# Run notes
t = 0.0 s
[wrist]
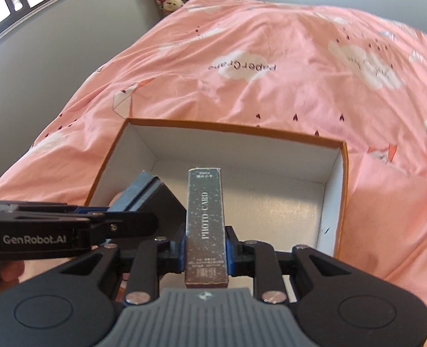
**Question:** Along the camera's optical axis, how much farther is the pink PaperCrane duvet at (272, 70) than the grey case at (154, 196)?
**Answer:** 0.322 m

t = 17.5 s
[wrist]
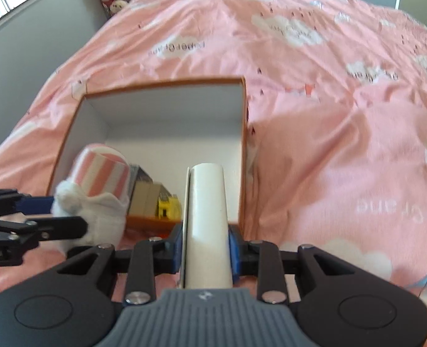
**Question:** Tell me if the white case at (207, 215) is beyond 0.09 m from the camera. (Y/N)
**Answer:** Y

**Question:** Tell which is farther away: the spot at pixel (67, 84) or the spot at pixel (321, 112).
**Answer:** The spot at pixel (67, 84)

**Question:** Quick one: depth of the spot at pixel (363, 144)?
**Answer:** 0.291 m

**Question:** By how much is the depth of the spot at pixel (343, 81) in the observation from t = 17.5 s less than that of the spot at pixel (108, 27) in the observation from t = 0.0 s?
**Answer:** 0.889 m

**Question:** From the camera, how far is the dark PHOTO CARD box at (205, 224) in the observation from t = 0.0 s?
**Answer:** 0.119 m

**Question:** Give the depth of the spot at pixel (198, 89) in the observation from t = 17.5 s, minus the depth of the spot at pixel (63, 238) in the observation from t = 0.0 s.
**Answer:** 0.246 m

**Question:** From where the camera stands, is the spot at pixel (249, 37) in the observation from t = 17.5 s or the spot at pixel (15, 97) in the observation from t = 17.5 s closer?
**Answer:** The spot at pixel (249, 37) in the observation from t = 17.5 s

